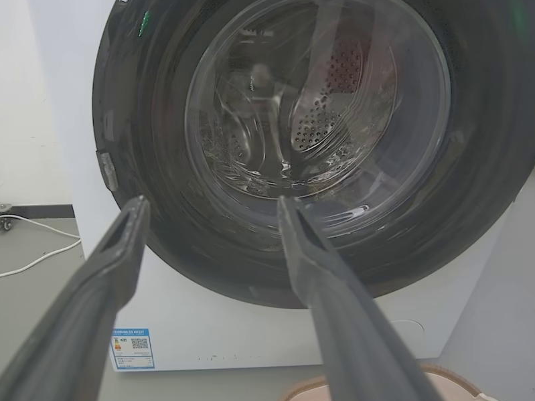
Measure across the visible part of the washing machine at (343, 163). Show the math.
Physical span ≈ 55.6 cm
Opposite edges: (65, 163), (534, 163)
Apparent span = 534 - 65 = 469 px
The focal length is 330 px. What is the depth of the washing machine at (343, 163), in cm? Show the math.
Depth = focal length * physical span / apparent span = 330 * 55.6 / 469 = 39.1 cm
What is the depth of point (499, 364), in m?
0.593
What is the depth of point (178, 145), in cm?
40.8
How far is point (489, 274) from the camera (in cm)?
79.9
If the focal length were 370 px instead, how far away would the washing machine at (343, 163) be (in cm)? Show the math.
Depth = focal length * physical span / apparent span = 370 * 55.6 / 469 = 43.9 cm
